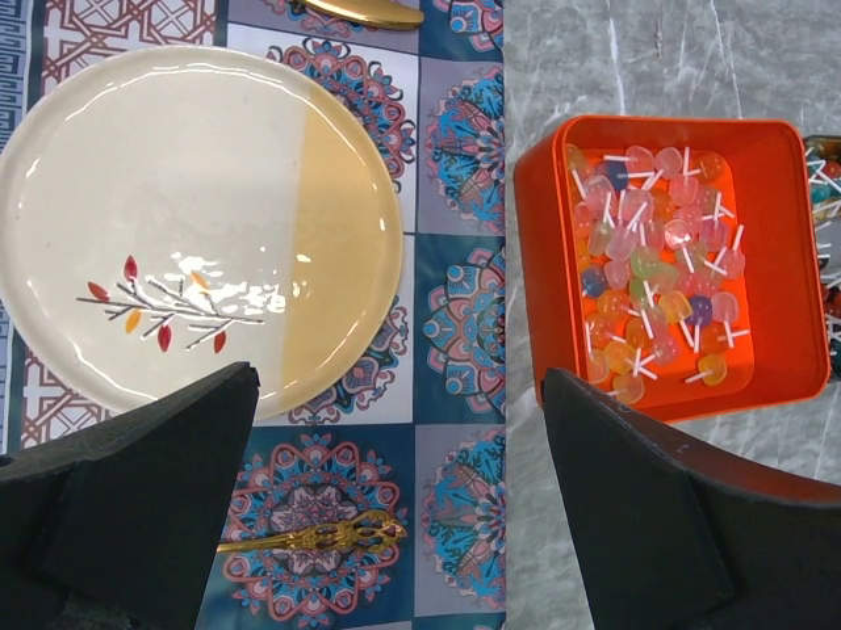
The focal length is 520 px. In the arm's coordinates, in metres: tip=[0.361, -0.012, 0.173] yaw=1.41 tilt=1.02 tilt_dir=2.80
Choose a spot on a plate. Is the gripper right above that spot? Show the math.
Plate: at (200, 210)
Going straight down, the gripper lands at: (338, 376)
Gap right in the picture ~ -0.077 m
Gap up in the picture ~ 0.090 m
Picture right, in the arm's axes = (cos(yaw), sin(yaw)) = (cos(1.41), sin(1.41)) = (0.160, 0.987)
Picture up, in the arm's axes = (-sin(yaw), cos(yaw)) = (-0.987, 0.160)
Move = gap right * picture right + gap up * picture up = -0.077 * (0.160, 0.987) + 0.090 * (-0.987, 0.160) = (-0.101, -0.062) m
Target = tip + move = (0.361, -0.012) + (-0.101, -0.062) = (0.260, -0.074) m
Length of the move = sqrt((-0.101)**2 + (-0.062)**2) = 0.119 m
Lined up (within 0.02 m)? 0.119 >= 0.02, so no
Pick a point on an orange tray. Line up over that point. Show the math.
Orange tray: at (778, 366)
Going straight down, the gripper lands at: (338, 376)
Gap right in the picture ~ 0.316 m
Gap up in the picture ~ 0.010 m
Picture right, in the arm's axes = (cos(yaw), sin(yaw)) = (cos(1.41), sin(1.41)) = (0.160, 0.987)
Picture up, in the arm's axes = (-sin(yaw), cos(yaw)) = (-0.987, 0.160)
Move = gap right * picture right + gap up * picture up = 0.316 * (0.160, 0.987) + 0.010 * (-0.987, 0.160) = (0.041, 0.313) m
Target = tip + move = (0.361, -0.012) + (0.041, 0.313) = (0.402, 0.301) m
Length of the move = sqrt(0.041**2 + 0.313**2) = 0.316 m
Lined up to begin with (within 0.02 m)? 0.316 >= 0.02, so no
